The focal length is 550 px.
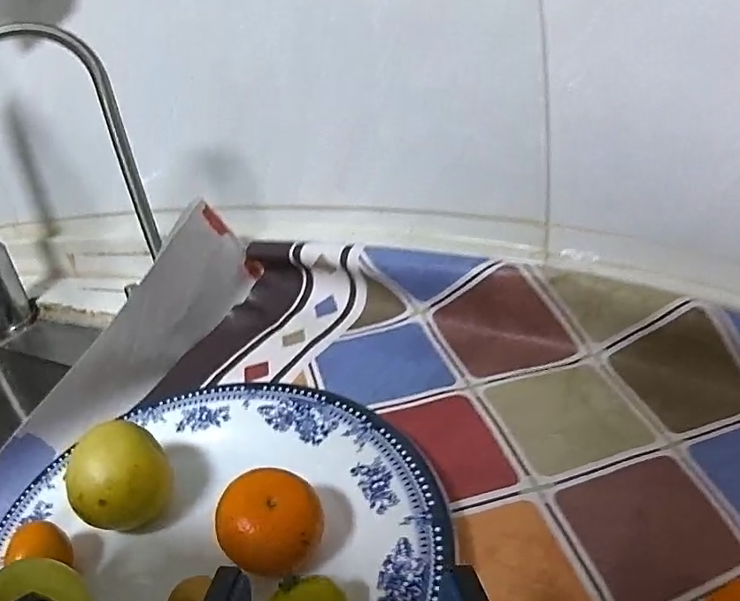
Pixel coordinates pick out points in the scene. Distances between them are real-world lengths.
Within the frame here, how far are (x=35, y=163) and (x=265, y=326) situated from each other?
355 mm

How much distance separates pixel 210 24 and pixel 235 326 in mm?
215

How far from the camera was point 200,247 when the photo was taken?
346 millimetres

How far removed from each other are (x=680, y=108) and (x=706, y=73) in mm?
26

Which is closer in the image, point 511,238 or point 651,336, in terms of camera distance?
point 651,336

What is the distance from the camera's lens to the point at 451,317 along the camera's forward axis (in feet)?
1.077

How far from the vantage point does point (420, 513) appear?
196mm

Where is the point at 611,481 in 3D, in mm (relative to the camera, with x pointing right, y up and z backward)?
(107, -74, -214)

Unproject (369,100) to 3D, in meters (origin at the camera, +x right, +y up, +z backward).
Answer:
(0.001, 0.124, -0.320)

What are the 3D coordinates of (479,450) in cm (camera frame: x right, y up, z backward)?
(5.1, -6.7, -24.0)

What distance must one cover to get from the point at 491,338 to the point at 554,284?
50mm

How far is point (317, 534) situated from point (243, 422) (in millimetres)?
92

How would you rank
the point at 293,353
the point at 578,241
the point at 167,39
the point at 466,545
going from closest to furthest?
1. the point at 466,545
2. the point at 578,241
3. the point at 293,353
4. the point at 167,39

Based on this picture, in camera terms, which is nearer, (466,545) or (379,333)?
(466,545)

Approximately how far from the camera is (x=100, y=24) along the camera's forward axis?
14.40 inches

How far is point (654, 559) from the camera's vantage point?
176 mm

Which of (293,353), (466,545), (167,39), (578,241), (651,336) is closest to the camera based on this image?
(466,545)

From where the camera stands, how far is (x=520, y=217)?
0.316 metres

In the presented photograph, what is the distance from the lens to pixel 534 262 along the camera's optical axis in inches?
11.95

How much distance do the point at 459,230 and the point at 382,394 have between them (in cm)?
11.8

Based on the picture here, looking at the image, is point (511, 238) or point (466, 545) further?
point (511, 238)

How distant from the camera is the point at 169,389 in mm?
315

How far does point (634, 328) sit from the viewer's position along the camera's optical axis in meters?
0.275
